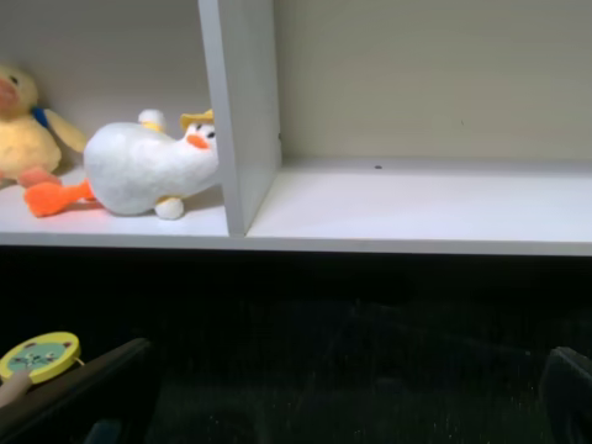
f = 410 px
1. In a horizontally flipped copy of this photo, is the yellow duck plush at [20, 154] to the right or left of the white goose plush at [148, 168]?
right
2. Which one, the white goose plush at [148, 168] or the yellow duck plush at [20, 154], is not the rightmost of the two?
the yellow duck plush
